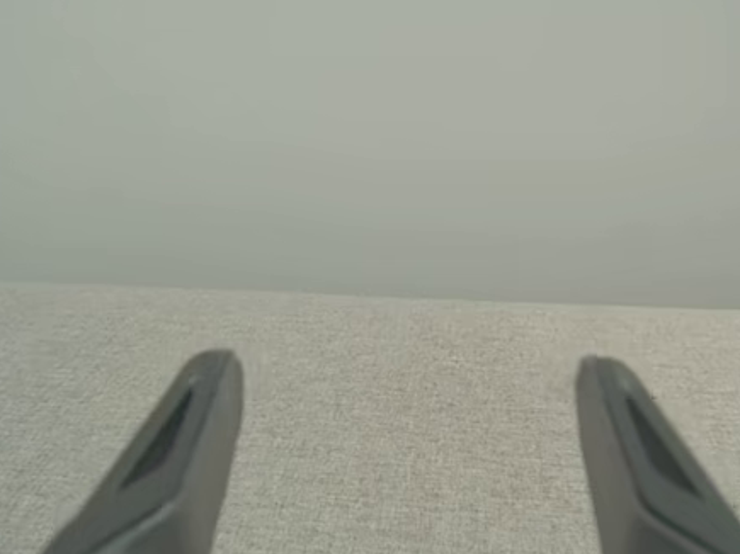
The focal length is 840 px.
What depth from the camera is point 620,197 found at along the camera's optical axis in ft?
2.09

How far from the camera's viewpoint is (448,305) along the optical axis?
18.78 inches

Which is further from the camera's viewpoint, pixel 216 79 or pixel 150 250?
pixel 150 250

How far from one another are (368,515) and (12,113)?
54.7 cm

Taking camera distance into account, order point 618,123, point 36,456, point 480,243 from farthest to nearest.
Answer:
point 480,243, point 618,123, point 36,456

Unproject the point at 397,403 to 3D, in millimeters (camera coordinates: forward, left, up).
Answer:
(369, -13, -57)

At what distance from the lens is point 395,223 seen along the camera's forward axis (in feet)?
2.25

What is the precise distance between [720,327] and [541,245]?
0.24 meters

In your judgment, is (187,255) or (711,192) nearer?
(711,192)

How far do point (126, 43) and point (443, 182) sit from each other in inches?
10.61

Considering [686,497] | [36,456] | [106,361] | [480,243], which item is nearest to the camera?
[686,497]

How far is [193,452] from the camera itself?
8.9cm

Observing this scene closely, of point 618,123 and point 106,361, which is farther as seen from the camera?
point 618,123

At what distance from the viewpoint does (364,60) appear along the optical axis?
2.051 feet

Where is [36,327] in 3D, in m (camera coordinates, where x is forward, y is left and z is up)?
(0.444, 0.177, -0.027)

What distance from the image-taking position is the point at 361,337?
0.43m

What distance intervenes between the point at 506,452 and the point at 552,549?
0.06 meters

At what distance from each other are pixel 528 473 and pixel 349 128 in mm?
390

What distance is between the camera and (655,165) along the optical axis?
62.1 cm

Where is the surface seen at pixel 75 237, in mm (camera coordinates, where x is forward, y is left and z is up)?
(750, 263, 35)

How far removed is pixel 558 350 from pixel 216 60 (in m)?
0.38

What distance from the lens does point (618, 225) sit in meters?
0.65

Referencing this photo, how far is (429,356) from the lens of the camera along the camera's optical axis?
0.41 meters
